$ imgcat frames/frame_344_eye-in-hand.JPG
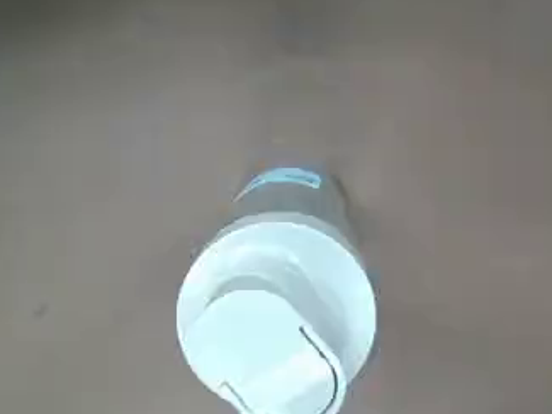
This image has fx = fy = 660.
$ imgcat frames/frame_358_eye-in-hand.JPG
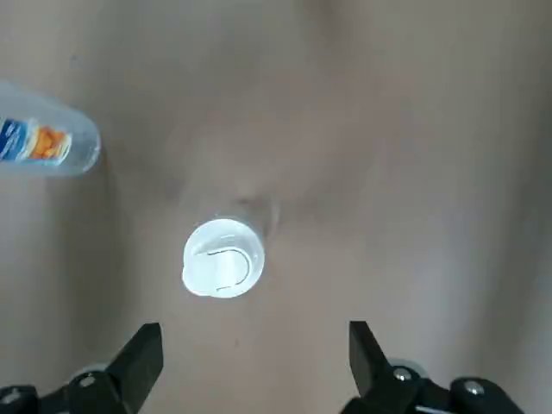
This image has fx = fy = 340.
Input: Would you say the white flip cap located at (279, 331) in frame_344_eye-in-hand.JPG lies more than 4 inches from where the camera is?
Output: Yep.
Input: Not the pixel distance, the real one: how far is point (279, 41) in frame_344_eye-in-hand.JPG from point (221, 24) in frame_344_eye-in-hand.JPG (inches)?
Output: Point (279, 41) in frame_344_eye-in-hand.JPG and point (221, 24) in frame_344_eye-in-hand.JPG sit about 1.4 inches from each other.
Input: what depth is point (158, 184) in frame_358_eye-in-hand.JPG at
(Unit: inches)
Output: The estimated depth of point (158, 184) in frame_358_eye-in-hand.JPG from the camera is 18.2 inches.
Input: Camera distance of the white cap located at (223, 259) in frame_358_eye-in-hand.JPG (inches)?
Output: The white cap located at (223, 259) in frame_358_eye-in-hand.JPG appears at a camera distance of 8.6 inches.
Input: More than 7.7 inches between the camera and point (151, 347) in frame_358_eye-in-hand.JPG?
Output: Nope.
